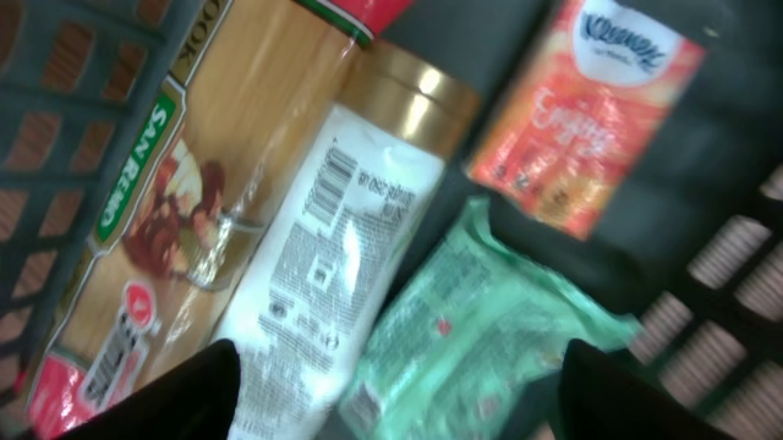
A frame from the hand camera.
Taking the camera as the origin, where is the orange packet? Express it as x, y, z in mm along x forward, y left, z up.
(131, -74, 52)
